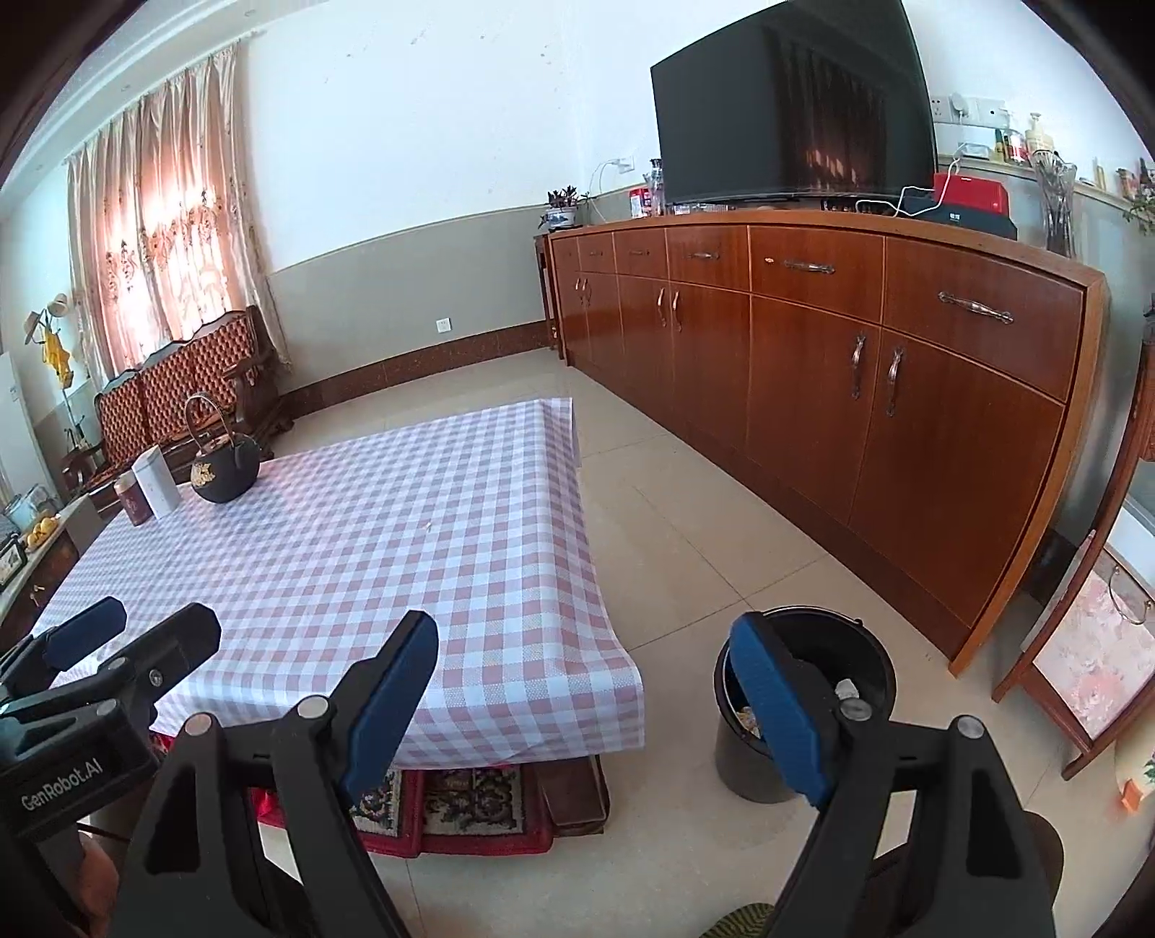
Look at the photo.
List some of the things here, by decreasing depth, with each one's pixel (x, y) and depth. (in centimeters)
potted plant: [561, 212], 221.1 cm
wooden sideboard cabinet: [912, 396], 60.6 cm
black teapot: [224, 469], 55.0 cm
black trash can: [840, 646], 52.8 cm

